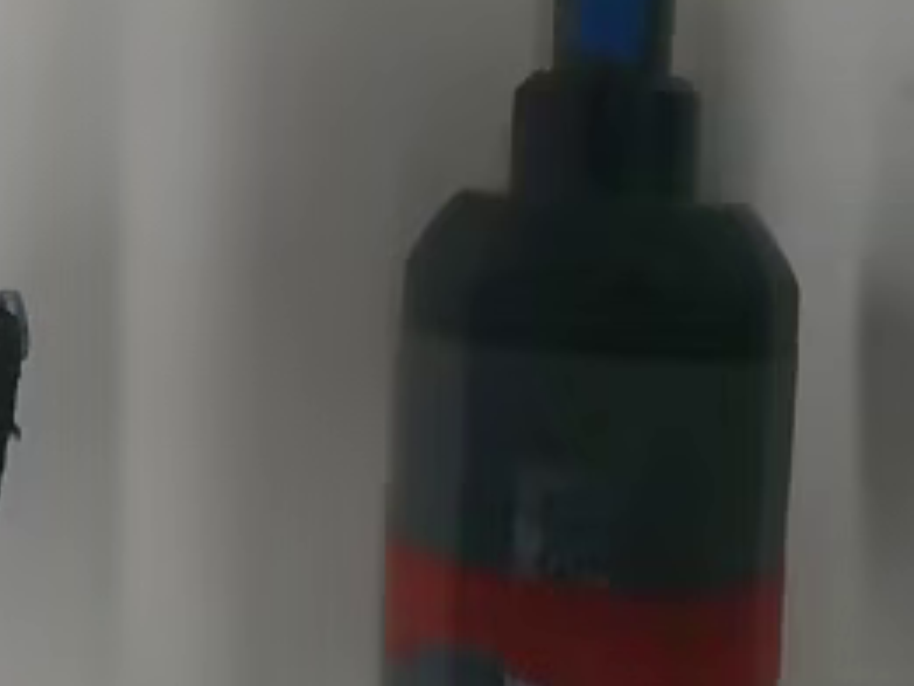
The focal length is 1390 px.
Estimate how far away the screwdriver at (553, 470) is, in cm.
10.5
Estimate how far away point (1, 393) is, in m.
0.10
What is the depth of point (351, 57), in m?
0.13
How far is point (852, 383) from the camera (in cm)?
11.9
